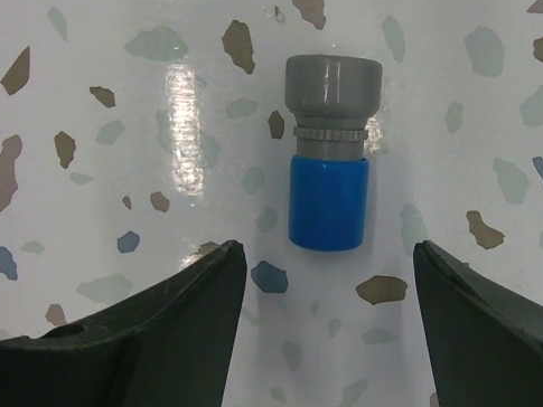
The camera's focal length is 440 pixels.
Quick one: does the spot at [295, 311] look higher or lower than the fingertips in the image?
lower

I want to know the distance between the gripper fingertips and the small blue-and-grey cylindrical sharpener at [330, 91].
53 millimeters

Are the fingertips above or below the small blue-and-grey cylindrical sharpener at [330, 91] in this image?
below

